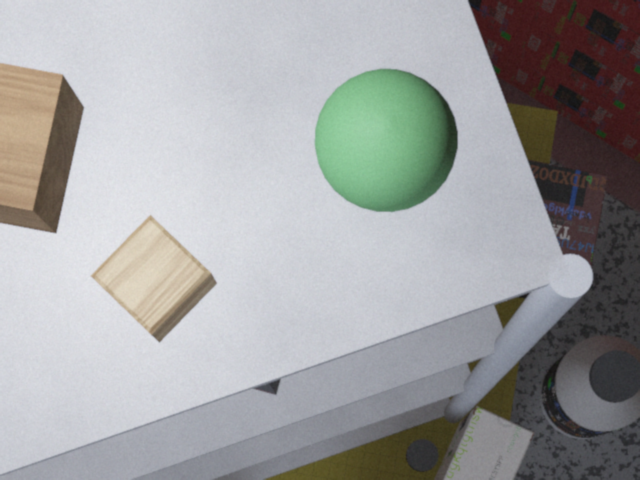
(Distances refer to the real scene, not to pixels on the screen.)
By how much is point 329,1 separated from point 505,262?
0.099 meters

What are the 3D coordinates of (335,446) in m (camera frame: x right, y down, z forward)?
(0.010, 0.139, 1.182)

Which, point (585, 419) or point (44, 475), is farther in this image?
point (585, 419)

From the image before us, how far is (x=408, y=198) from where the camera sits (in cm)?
51.4

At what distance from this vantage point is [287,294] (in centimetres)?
54.0

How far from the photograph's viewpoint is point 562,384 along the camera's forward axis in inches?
42.37

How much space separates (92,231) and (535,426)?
692 millimetres

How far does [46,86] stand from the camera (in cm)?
51.0

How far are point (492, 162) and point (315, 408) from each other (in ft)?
0.769

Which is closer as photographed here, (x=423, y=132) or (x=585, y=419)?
(x=423, y=132)

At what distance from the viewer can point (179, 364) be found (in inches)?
21.14

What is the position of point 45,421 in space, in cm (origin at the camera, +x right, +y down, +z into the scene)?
(-8.3, 5.5, 53.5)

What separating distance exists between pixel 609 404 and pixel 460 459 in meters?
0.102

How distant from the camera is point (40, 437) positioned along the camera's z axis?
0.534 meters

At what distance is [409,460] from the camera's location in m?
1.172

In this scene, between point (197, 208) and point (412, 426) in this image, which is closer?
point (197, 208)

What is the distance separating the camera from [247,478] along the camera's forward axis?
1180 mm
